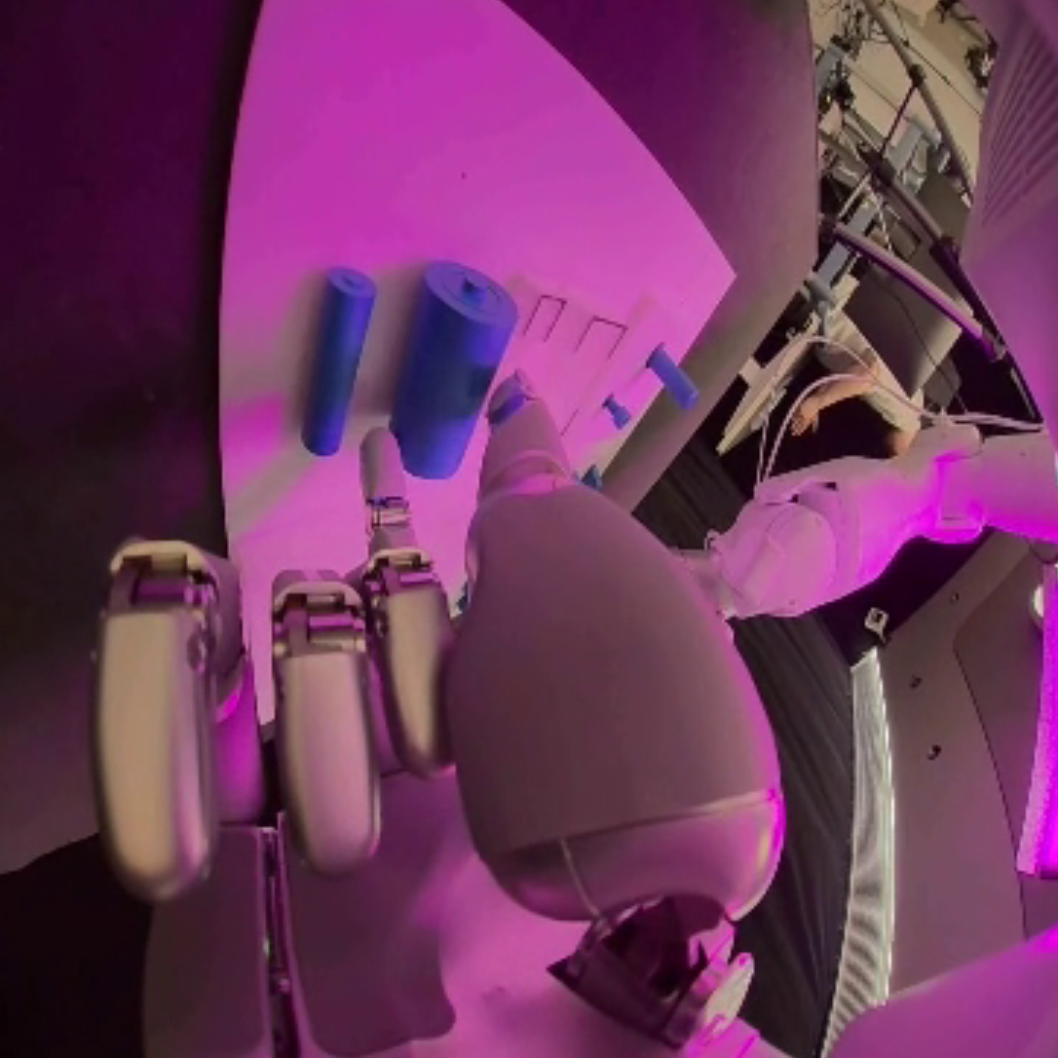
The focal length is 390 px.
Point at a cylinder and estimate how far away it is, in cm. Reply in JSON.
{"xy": [460, 328], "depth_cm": 10.7}
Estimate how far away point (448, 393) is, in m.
0.121
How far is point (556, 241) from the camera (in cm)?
14.5
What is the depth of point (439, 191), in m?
0.102
